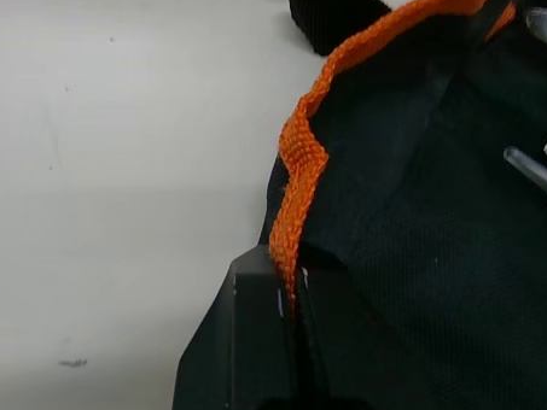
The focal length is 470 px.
- estimated depth of the surface at [164, 140]: 12.6 cm
- measured depth of the surface at [75, 370]: 9.9 cm
- lens-to-surface at [465, 315] distance: 11.1 cm
